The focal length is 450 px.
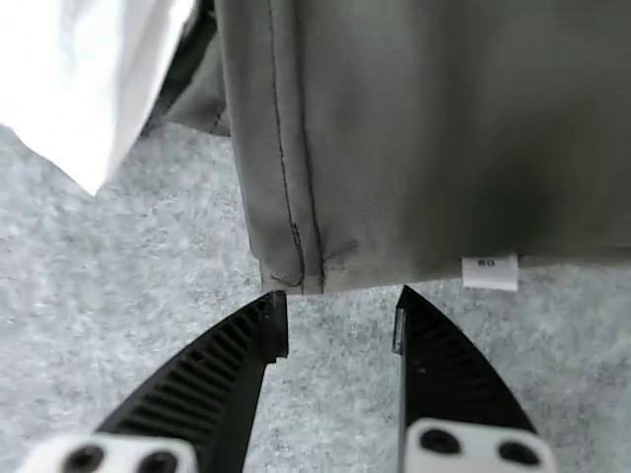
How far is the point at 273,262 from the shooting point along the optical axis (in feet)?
0.477

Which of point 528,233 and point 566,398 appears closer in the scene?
point 528,233

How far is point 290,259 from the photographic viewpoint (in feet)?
0.477

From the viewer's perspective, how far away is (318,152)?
0.132 meters

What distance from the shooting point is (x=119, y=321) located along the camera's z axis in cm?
15.9

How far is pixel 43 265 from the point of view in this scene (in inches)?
5.83

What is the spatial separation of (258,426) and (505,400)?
124 millimetres

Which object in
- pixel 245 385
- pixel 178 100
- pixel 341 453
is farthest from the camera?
pixel 341 453

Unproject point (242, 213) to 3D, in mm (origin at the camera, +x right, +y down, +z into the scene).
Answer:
(-19, -6, 140)

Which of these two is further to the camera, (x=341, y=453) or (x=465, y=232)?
(x=341, y=453)

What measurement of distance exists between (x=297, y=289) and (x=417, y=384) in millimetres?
67

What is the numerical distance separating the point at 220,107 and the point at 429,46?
0.191ft

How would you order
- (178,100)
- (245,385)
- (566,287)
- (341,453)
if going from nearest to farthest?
(245,385) < (178,100) < (566,287) < (341,453)

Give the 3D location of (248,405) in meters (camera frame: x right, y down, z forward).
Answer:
(-0.013, 0.040, 0.103)

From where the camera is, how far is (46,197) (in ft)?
0.449

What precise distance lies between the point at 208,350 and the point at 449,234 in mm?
84

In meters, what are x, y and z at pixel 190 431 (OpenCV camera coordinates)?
(-0.020, 0.035, 0.080)

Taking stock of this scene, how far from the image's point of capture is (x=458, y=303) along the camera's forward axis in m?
0.158

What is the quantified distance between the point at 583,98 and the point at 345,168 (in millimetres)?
68

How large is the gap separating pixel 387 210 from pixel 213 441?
8.7 centimetres

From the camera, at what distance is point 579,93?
12.4 cm

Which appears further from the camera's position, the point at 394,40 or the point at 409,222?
the point at 409,222

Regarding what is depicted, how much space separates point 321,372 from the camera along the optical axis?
6.75 inches
